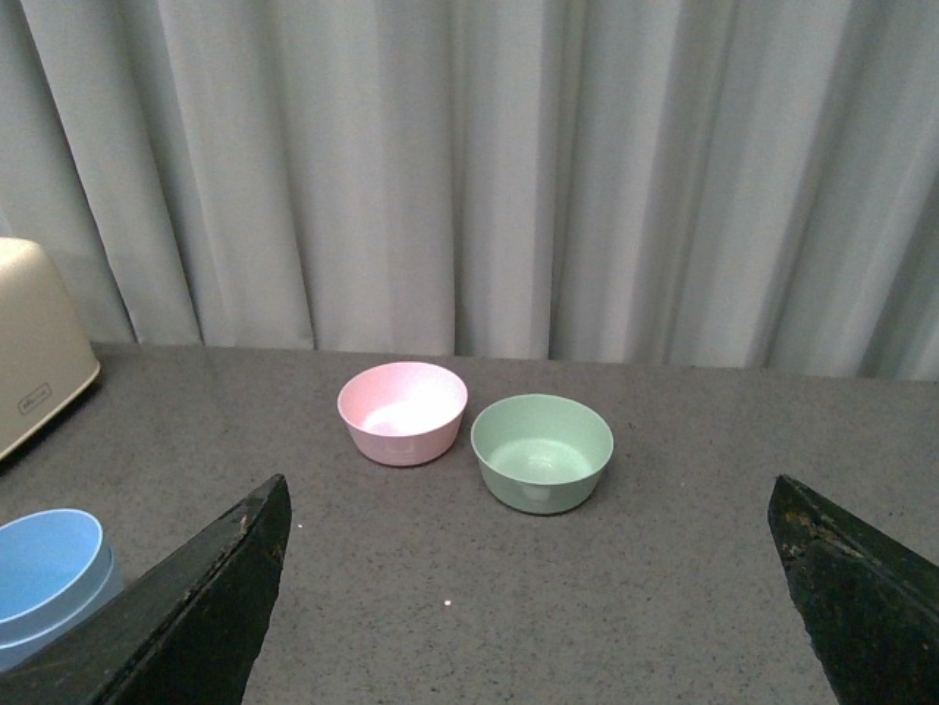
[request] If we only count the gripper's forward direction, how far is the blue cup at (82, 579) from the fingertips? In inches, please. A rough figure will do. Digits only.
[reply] 5
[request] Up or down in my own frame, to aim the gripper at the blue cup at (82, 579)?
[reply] down
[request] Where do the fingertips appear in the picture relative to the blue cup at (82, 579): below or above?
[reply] above
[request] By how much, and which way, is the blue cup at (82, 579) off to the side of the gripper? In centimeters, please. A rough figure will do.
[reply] 22 to the left
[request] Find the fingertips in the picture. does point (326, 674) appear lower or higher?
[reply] lower
